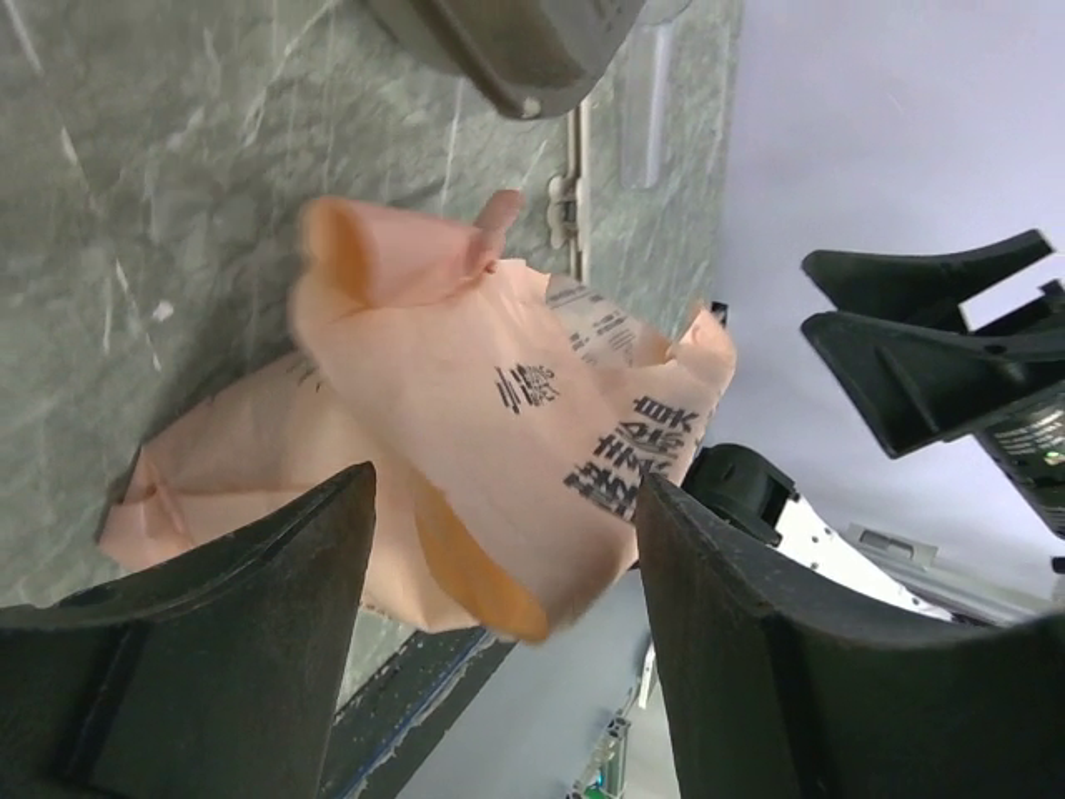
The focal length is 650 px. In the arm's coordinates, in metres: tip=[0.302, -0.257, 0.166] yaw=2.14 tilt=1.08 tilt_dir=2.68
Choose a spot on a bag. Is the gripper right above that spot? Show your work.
Bag: pixel (508, 403)
Going straight down, the gripper lands at: (503, 480)
Gap right in the image ≈ 0.025 m
Gap up in the image ≈ 0.007 m
Image right, in the arm's axes = (cos(yaw), sin(yaw)) = (cos(2.14), sin(2.14)) = (-0.539, 0.842)
Image up, in the arm's axes = (-sin(yaw), cos(yaw)) = (-0.842, -0.539)
Move = gap right · image right + gap up · image up = 0.025 · (-0.539, 0.842) + 0.007 · (-0.842, -0.539) = (-0.019, 0.017) m
Goal = tip + move = (0.302, -0.257) + (-0.019, 0.017) = (0.283, -0.240) m
Distance to move = √((-0.019)² + 0.017²) = 0.025 m
Lined up (within 0.02 m)? 0.025 ≥ 0.02, so no
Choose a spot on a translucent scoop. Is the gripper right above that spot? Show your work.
Translucent scoop: pixel (644, 90)
Going straight down, the gripper lands at: (503, 480)
Gap right in the image ≈ 0.334 m
Gap up in the image ≈ 0.094 m
Image right, in the arm's axes = (cos(yaw), sin(yaw)) = (cos(2.14), sin(2.14)) = (-0.539, 0.842)
Image up, in the arm's axes = (-sin(yaw), cos(yaw)) = (-0.842, -0.539)
Move = gap right · image right + gap up · image up = 0.334 · (-0.539, 0.842) + 0.094 · (-0.842, -0.539) = (-0.259, 0.231) m
Goal = tip + move = (0.302, -0.257) + (-0.259, 0.231) = (0.043, -0.026) m
Distance to move = √((-0.259)² + 0.231²) = 0.347 m
Lined up (within 0.02 m)? 0.347 ≥ 0.02, so no
